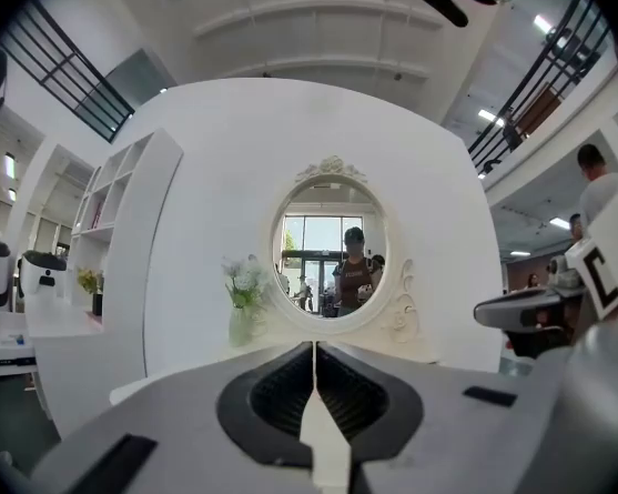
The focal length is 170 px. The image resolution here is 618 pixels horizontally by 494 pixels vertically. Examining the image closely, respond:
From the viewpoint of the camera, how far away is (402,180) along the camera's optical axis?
26.69 inches

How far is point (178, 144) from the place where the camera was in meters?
0.879

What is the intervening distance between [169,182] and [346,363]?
50.66 inches

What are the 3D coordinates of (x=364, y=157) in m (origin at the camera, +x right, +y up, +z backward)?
(0.261, 0.430, -0.726)

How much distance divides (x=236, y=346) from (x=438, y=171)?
115.0cm

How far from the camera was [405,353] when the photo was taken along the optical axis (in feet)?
1.540

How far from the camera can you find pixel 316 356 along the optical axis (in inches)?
3.69

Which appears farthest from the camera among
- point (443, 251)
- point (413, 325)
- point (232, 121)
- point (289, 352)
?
point (232, 121)

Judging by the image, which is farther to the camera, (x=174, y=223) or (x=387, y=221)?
(x=174, y=223)

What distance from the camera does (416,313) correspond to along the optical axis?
20.03 inches

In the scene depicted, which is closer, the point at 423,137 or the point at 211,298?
the point at 211,298

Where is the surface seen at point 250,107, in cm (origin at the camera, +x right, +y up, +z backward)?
(-41.0, 98.6, -95.8)

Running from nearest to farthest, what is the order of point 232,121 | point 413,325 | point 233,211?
point 413,325 → point 233,211 → point 232,121

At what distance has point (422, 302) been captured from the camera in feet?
1.750

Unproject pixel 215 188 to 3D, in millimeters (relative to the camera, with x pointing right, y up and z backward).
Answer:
(-478, 307, -781)

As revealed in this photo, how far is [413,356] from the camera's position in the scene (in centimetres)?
46.2

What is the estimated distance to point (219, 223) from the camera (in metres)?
0.720

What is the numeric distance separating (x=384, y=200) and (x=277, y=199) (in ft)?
1.411

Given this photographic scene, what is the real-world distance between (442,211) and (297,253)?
664mm

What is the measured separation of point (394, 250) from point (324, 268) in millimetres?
268

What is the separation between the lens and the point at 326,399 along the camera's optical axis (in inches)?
3.23

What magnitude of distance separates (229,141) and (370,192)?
868 mm

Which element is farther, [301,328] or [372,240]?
[372,240]
